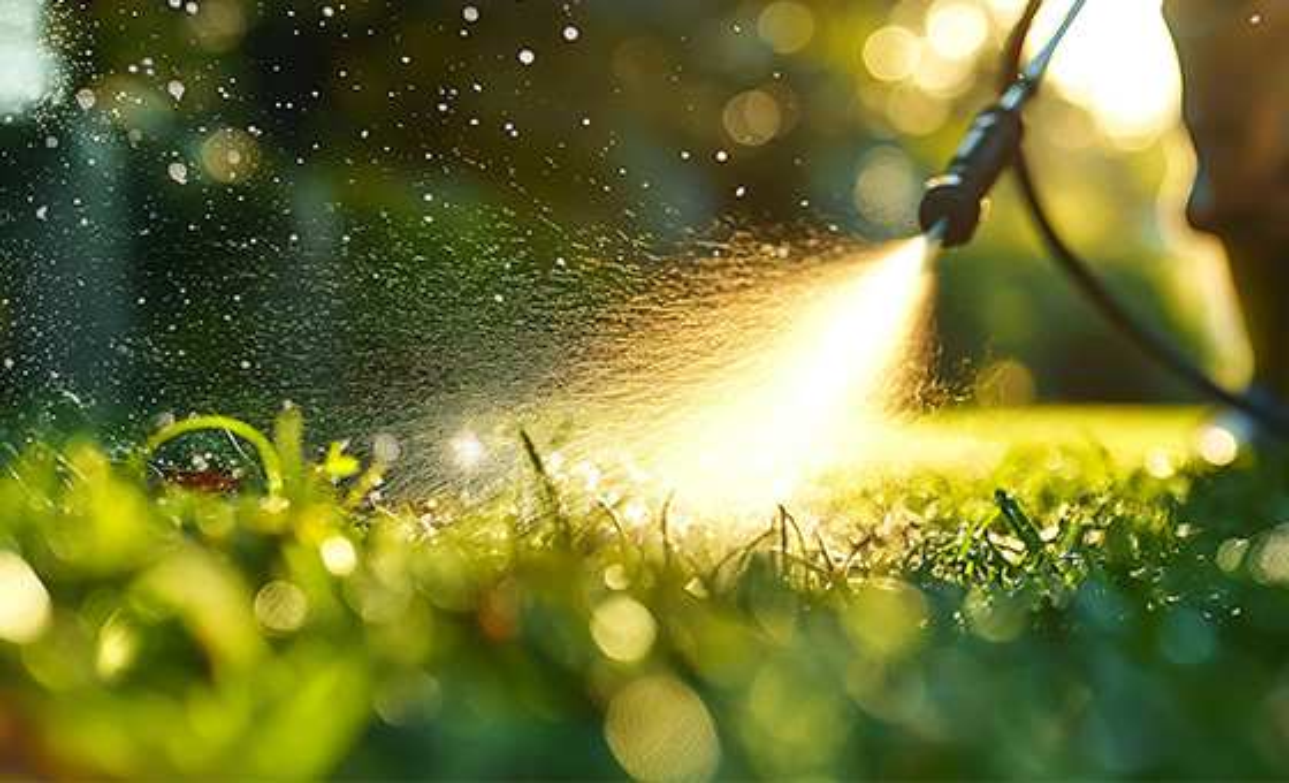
Question: How much farther off is the spot at (1260,77) than the spot at (875,413)? (Unit: cm) Number only.
Answer: 24

Question: How much distance separates the camera from the spray nozzle at (972,176)? (Unit: cm) Number only.
Answer: 131

Question: At what distance from the camera does the spot at (1278,134) appear? (Unit: cm) Number only.
Answer: 168

Question: Quick one: depth of the spot at (288,330)? (Unit: cm) Number only.
Answer: 147

